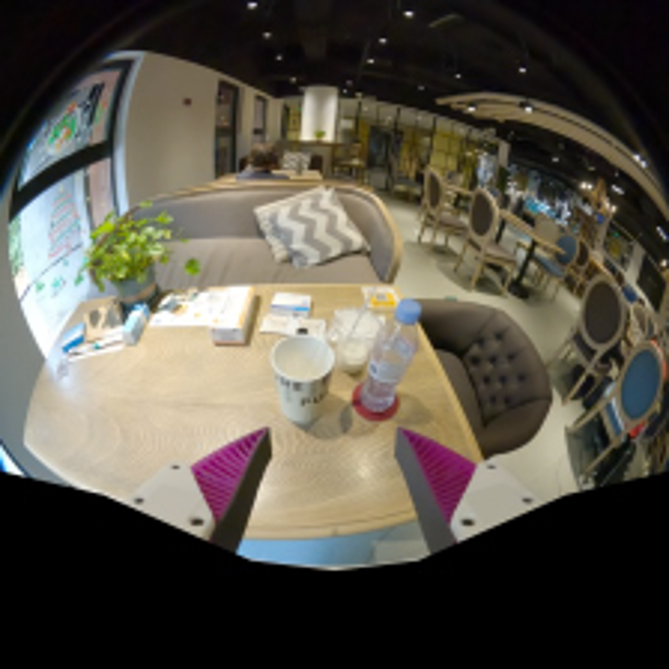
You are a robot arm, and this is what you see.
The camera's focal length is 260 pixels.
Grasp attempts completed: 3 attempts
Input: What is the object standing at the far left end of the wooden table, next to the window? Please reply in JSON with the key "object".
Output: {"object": "potted plant"}
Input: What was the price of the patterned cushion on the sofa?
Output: Cannot be determined from the photo
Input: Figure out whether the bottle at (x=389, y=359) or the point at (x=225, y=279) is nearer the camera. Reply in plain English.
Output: Comparing how far the point at (x=225, y=279) and the bottle at (x=389, y=359) are from the camera, the nearer is the bottle at (x=389, y=359).
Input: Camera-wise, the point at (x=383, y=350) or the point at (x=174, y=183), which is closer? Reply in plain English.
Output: Between the point at (x=383, y=350) and the point at (x=174, y=183), the one closer to the camera is the point at (x=383, y=350).
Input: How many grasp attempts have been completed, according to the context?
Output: 3 attempts
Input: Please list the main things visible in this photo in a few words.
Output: Table, cup, bottle, plant, sofa, cushion, chairs
